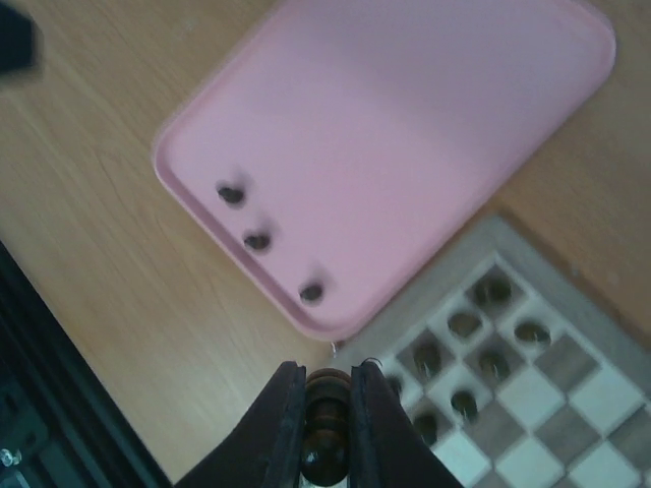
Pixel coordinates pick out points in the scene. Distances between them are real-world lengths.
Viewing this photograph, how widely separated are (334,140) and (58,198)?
0.244 metres

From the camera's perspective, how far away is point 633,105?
28.0 centimetres

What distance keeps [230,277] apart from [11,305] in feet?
0.655

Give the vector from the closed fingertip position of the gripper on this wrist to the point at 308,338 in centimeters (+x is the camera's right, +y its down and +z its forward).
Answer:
(-1.4, 3.7, 20.2)

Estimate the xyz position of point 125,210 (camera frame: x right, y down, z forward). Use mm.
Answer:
(-168, -27, 332)

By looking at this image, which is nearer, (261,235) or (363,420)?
(363,420)

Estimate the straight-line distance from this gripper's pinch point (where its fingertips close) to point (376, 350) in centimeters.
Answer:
17.7

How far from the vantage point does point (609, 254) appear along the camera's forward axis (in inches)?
10.70

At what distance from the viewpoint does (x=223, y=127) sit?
1.062 ft

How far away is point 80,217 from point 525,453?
1.238ft

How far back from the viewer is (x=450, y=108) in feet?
0.975

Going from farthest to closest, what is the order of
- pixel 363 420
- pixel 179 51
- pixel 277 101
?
pixel 179 51 → pixel 277 101 → pixel 363 420

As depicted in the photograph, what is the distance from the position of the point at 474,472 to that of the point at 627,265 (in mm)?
172

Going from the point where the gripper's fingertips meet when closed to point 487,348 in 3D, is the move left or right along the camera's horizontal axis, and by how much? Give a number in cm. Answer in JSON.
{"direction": "right", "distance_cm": 10.2}

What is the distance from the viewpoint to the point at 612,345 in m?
0.243

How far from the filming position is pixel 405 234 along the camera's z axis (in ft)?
0.956

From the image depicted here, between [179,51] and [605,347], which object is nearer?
[605,347]

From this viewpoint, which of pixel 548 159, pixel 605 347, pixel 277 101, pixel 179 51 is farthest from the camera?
pixel 179 51

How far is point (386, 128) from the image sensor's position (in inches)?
11.93

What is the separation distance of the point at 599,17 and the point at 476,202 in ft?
0.522

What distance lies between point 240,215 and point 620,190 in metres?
0.276

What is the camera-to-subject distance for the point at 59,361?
13.06 inches

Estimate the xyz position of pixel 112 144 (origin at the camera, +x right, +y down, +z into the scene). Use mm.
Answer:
(-184, -85, 340)

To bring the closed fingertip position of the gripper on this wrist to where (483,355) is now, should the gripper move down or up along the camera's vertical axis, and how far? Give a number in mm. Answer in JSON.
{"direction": "down", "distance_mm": 38}

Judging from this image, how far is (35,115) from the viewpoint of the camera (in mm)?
356

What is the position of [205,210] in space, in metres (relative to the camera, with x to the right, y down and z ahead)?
(-0.095, -0.026, 0.316)

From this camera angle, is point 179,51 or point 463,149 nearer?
point 463,149
